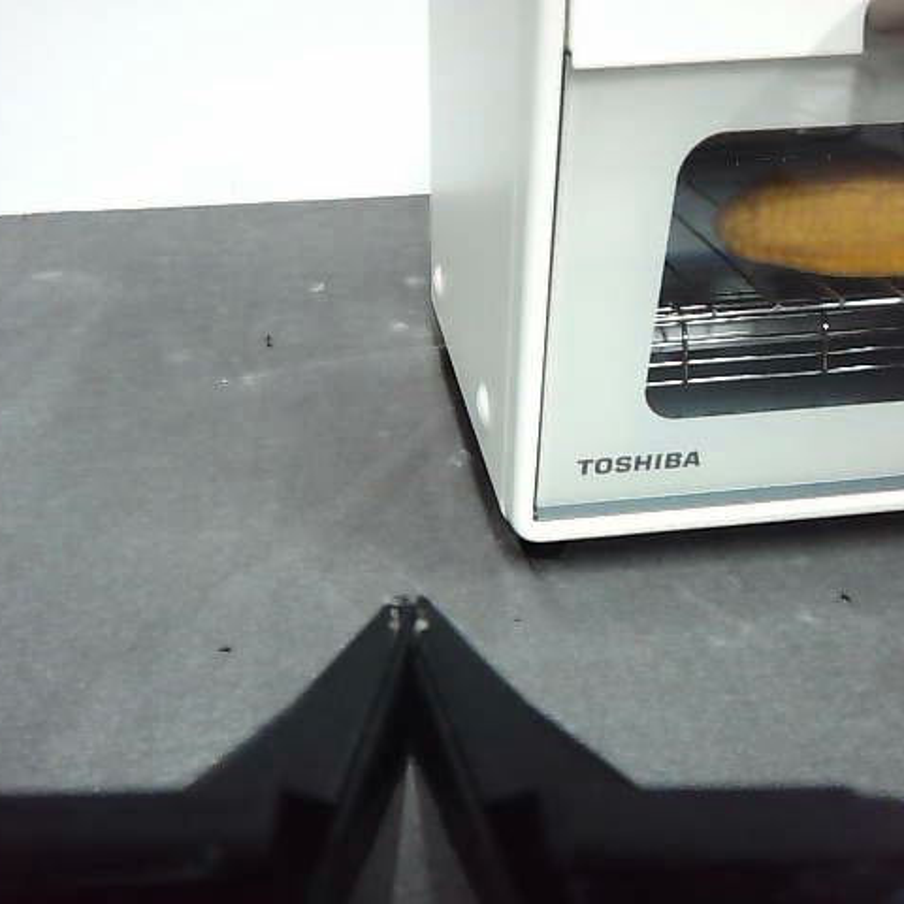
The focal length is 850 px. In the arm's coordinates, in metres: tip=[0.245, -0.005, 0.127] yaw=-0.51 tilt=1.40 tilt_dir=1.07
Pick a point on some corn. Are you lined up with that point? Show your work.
Corn: pixel (865, 225)
Going straight down, the gripper lands: below the picture
Gap right in the picture ≈ 0.126 m
Gap up in the picture ≈ 0.147 m
Picture right, in the arm's axes = (cos(yaw), sin(yaw)) = (cos(-0.51), sin(-0.51)) = (0.873, -0.488)
Picture up, in the arm's axes = (-sin(yaw), cos(yaw)) = (0.488, 0.873)
Move = gap right × picture right + gap up × picture up = 0.126 × (0.873, -0.488) + 0.147 × (0.488, 0.873) = (0.182, 0.067) m
Goal = tip + move = (0.245, -0.005) + (0.182, 0.067) = (0.427, 0.062) m
Distance to move = √(0.182² + 0.067²) = 0.194 m
Lined up (within 0.02 m)? 0.194 ≥ 0.02, so no
